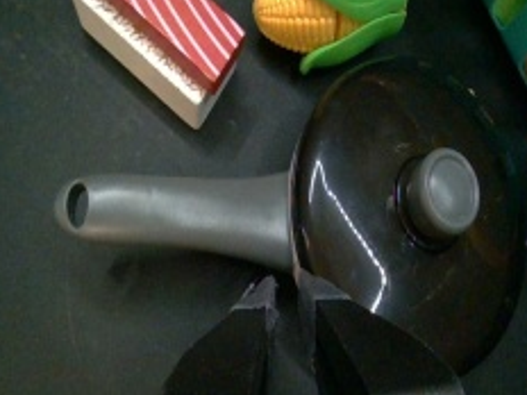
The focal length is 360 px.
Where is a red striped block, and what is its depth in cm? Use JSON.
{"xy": [196, 32], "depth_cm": 15.5}
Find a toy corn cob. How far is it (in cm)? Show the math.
Location: (325, 10)
Opposite edges: (255, 15), (405, 15)
Apparent span = 405 − 255 = 150 px
Actual span ≈ 7.6 cm
Depth = focal length × actual span / apparent span = 360 × 7.6 / 150 = 18.2 cm
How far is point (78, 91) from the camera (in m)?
0.171
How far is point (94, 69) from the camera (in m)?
0.175
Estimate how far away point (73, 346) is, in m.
0.151
